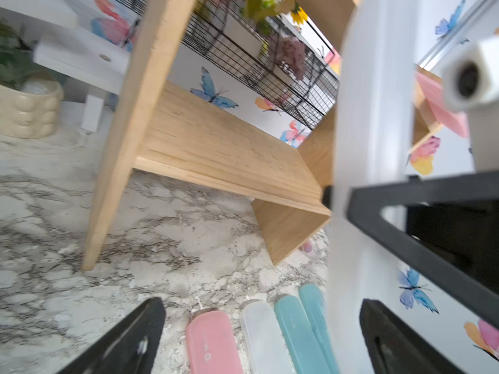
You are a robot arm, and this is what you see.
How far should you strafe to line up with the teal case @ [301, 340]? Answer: 3in right
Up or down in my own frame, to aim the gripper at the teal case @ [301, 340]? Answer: down
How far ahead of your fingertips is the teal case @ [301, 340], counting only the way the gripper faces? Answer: 8in
